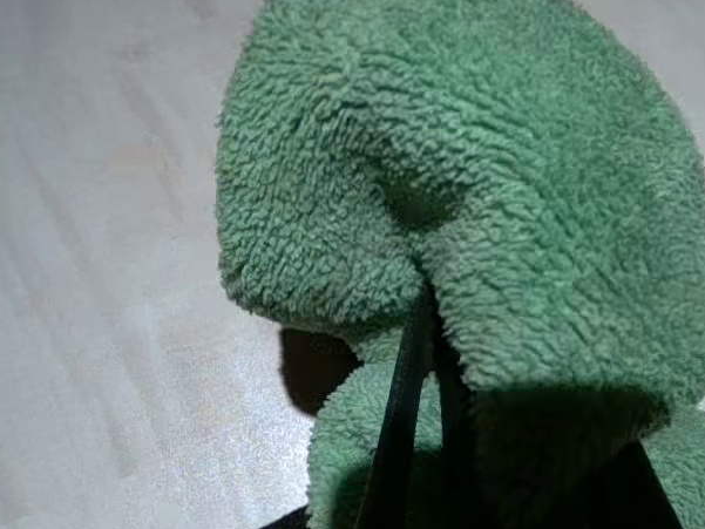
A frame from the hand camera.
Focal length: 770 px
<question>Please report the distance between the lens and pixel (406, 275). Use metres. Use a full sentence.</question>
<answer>Pixel (406, 275) appears at a camera distance of 0.119 m.</answer>
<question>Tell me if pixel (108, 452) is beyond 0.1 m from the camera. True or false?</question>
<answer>true</answer>
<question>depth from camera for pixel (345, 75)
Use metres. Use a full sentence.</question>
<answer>Pixel (345, 75) sits 0.106 m from the camera.</answer>
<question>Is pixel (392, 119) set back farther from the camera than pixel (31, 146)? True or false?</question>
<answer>false</answer>
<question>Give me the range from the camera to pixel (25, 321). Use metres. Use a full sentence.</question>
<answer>Relative to the camera, pixel (25, 321) sits at a depth of 0.234 m.</answer>
